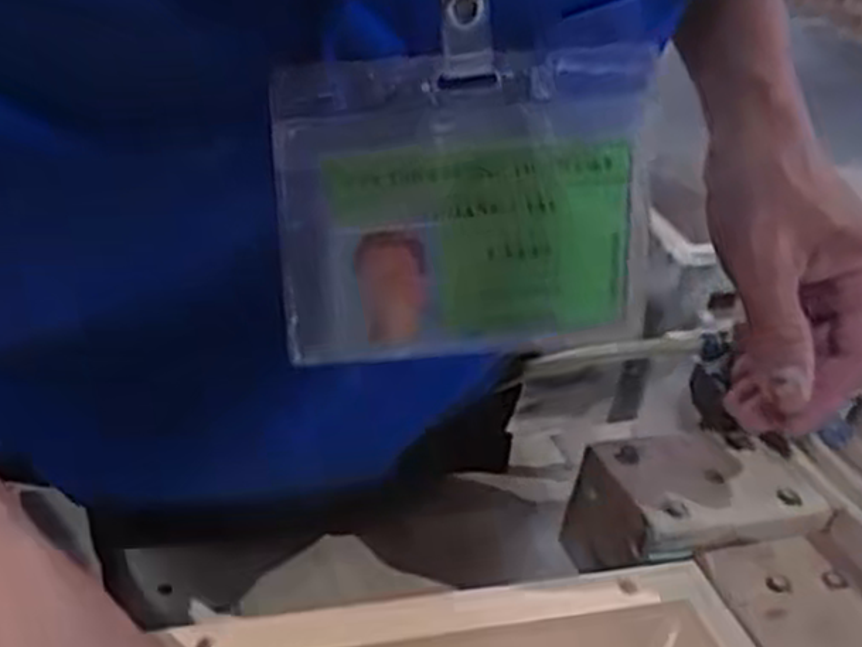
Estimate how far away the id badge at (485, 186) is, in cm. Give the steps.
Edge pixels: (278, 210), (644, 210)
Actual size ≈ 9.9 cm
Apparent size = 644 − 278 = 366 px
Focal length ≈ 1060 px
Distance = focal length × actual size ÷ apparent size = 1060 × 9.9 ÷ 366 = 28.7 cm
